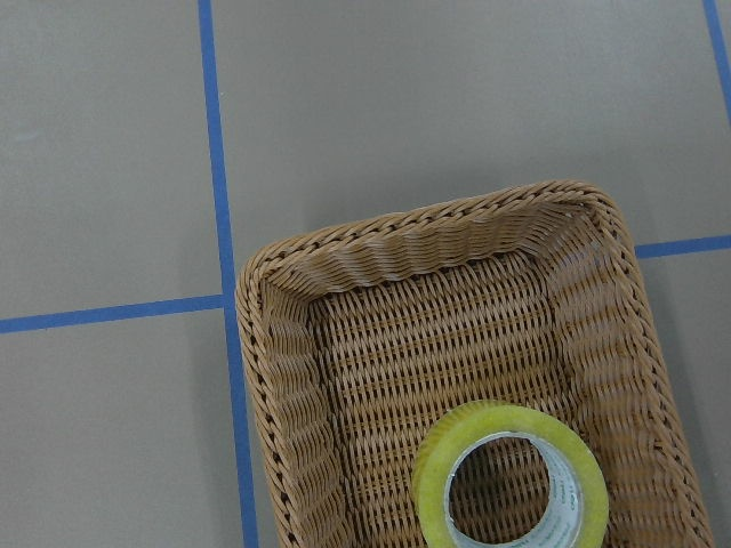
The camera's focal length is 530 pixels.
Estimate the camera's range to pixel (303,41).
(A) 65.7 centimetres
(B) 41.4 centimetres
B
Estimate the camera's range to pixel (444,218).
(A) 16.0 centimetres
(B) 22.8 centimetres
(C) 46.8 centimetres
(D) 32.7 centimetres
D
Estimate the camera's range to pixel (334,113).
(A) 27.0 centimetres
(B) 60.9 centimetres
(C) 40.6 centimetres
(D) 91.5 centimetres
C
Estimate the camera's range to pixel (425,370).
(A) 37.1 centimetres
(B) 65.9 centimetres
A
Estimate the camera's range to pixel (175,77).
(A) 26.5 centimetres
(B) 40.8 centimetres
B
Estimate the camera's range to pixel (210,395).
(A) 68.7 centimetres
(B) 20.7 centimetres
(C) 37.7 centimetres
C
